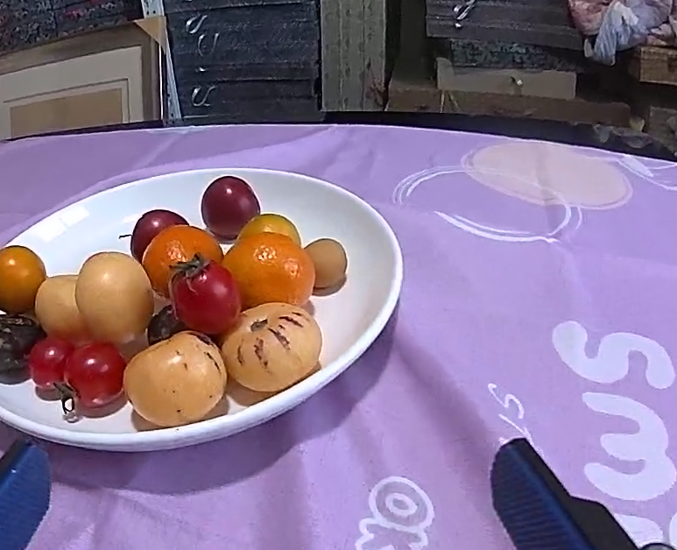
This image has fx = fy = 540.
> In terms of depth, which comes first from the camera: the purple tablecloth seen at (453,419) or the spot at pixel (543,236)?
The purple tablecloth seen at (453,419)
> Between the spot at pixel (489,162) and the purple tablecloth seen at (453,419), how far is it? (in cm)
32.3 centimetres
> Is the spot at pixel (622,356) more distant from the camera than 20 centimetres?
Yes
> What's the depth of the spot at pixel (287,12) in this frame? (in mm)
1218 millimetres
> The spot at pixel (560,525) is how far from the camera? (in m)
0.081 metres
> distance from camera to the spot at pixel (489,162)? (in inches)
19.2 inches
